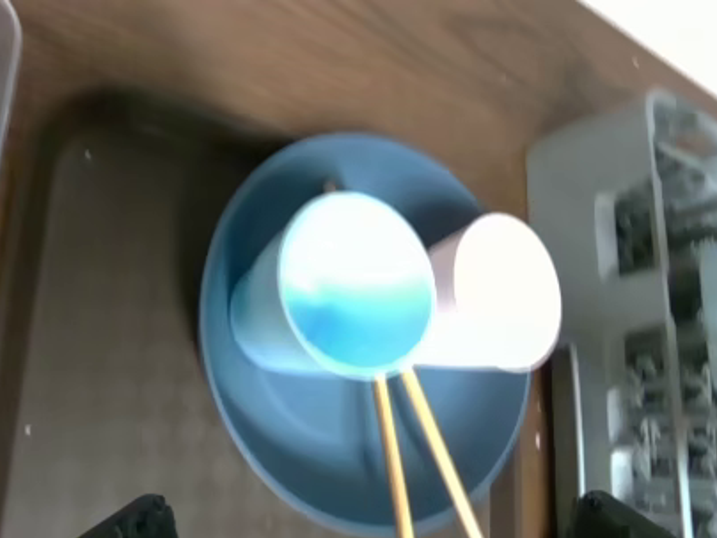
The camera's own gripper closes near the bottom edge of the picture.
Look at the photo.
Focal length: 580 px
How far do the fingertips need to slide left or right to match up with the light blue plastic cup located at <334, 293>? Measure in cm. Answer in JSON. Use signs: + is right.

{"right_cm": -1.6}

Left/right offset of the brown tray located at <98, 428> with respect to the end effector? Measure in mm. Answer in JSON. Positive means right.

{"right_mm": -118}

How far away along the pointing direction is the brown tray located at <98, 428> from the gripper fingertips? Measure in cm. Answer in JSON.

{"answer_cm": 13.5}

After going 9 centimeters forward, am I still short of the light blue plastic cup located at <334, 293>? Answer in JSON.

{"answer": true}

